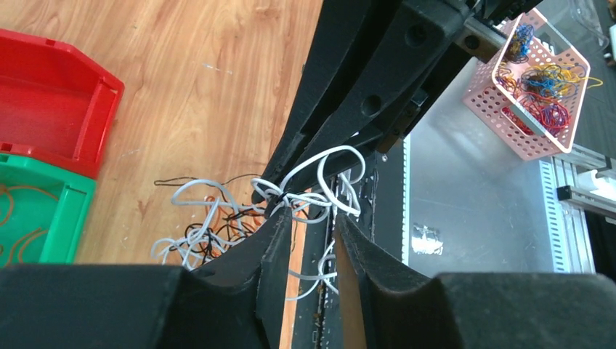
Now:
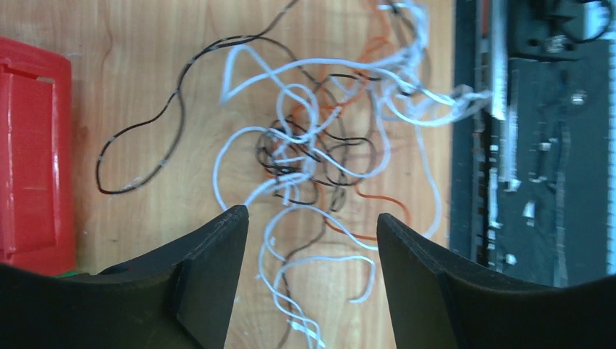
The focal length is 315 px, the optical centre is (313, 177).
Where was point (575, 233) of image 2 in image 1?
[383, 230]
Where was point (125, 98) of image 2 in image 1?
[142, 110]
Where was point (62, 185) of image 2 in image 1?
[104, 137]
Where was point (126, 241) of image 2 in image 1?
[121, 181]
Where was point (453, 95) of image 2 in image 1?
hidden
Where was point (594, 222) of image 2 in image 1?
[394, 226]
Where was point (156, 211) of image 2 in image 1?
[143, 169]
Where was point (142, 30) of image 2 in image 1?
[159, 82]
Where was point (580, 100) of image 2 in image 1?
[387, 160]
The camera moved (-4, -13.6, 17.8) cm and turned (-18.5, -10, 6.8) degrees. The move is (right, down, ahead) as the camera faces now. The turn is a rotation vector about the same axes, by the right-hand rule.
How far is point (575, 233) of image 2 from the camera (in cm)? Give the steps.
In image 1: (383, 230)
Lens distortion: small
With the camera's turn undone = (383, 230) rotated by (18.5, 10, -6.8) degrees = (444, 115)
Parallax in x = 444 - 575 = -131 px
Pixels from centre = 444 - 313 = 131 px
Depth = (focal length * move right - pixels from centre * move ahead) / parallax = (315 * (-4) - 131 * 17.8) / (-131) = (-1260 - 2331.8) / (-131) = -3591.8 / (-131) = 27.4 cm
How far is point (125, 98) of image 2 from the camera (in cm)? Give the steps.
In image 1: (142, 110)
Lens distortion: small
With the camera's turn undone = (142, 110) rotated by (18.5, 10, -6.8) degrees = (180, 22)
Parallax in y = 22 - 98 = -76 px
Pixels from centre = 22 - 177 = -155 px
Depth = (focal length * move down - pixels from centre * move ahead) / parallax = (315 * (-13.6) - (-155) * 17.8) / (-76) = (-4284 - (-2759)) / (-76) = -1525 / (-76) = 20.1 cm
